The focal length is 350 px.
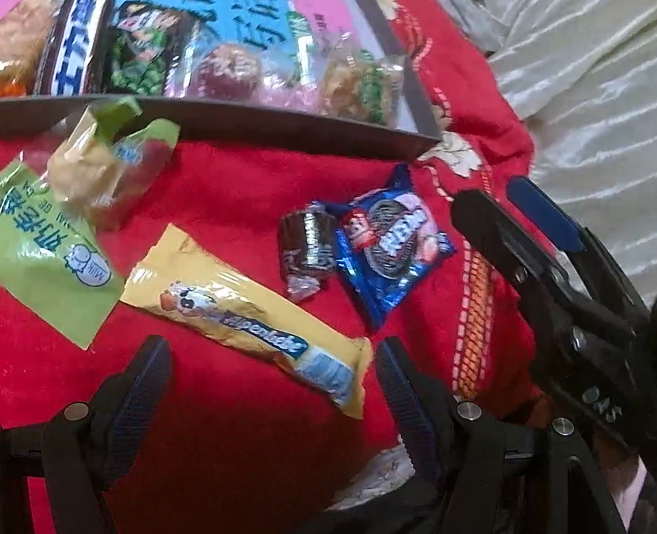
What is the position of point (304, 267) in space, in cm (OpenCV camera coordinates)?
(-1.1, 0.0, 15.4)

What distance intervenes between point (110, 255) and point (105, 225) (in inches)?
0.46

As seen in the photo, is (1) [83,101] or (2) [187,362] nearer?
(1) [83,101]

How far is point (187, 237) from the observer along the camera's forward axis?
13.4cm

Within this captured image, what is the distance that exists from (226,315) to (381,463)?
0.122 meters

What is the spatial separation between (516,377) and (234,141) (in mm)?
261

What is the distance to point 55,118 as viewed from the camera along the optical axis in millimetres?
92

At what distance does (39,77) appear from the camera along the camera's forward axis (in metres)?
0.087

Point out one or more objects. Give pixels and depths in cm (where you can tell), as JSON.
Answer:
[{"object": "small dark candy", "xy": [306, 246], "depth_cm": 15.6}, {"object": "white curtain", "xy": [621, 33]}, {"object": "yellow snack bar", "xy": [250, 319], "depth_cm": 12.7}, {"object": "clear wrapped pastry", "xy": [97, 168]}, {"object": "blue cookie pack", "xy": [390, 246], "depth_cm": 17.5}, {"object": "green milk-candy packet", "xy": [35, 252], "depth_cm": 9.4}]

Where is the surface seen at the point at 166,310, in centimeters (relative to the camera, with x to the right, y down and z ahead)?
(-5.9, 1.7, 11.7)

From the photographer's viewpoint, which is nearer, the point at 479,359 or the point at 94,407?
the point at 94,407

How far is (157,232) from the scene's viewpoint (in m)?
0.129

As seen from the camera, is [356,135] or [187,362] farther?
[356,135]

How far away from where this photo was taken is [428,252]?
7.20 inches

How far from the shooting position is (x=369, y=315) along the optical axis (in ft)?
0.581

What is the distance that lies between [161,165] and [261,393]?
101mm

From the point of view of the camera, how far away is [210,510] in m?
0.111

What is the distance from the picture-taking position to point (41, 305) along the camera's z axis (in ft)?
0.309
